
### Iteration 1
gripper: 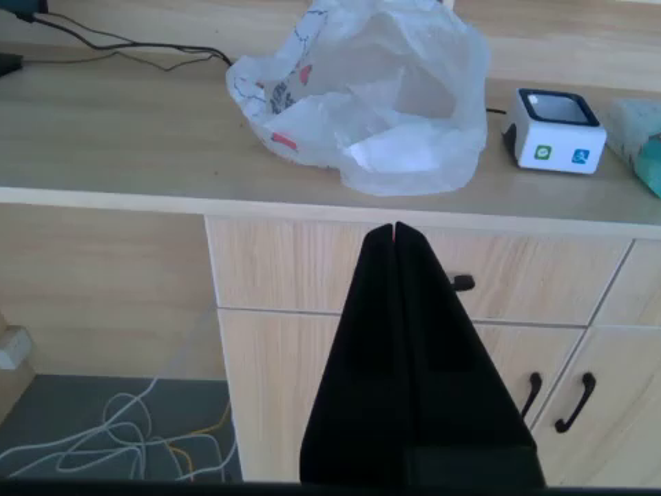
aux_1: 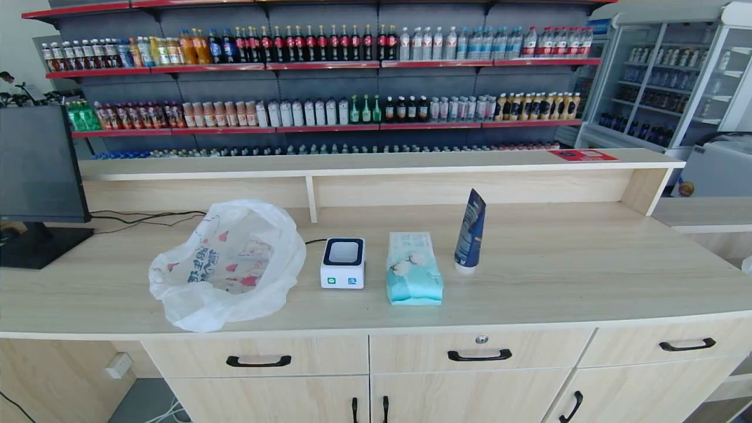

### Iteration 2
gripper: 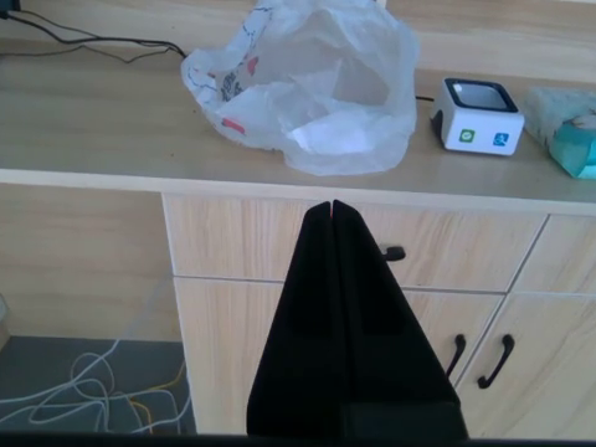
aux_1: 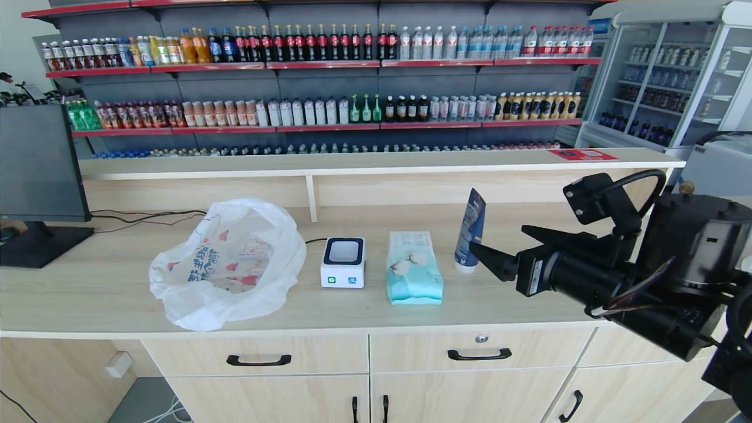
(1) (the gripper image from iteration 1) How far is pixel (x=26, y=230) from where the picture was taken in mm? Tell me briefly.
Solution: Around 1066 mm.
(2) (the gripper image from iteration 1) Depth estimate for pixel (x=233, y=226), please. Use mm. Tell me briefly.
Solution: Maybe 466 mm.
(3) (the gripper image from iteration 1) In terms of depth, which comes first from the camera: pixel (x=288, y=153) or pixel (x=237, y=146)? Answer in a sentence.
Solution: It's pixel (x=288, y=153).
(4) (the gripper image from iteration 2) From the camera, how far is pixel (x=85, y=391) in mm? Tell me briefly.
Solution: Roughly 1196 mm from the viewpoint.
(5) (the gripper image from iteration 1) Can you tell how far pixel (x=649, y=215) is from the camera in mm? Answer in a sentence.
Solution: It's 461 mm away.
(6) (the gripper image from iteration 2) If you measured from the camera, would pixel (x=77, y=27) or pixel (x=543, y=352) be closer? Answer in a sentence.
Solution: That would be pixel (x=543, y=352).
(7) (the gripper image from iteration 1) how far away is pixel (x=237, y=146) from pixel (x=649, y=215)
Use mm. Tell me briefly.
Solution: 457 mm
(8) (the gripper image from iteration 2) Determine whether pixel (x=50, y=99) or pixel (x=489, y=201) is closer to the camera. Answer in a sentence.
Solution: Pixel (x=489, y=201) sits closer.
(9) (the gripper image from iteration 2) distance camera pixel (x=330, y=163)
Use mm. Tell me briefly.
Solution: About 449 mm.
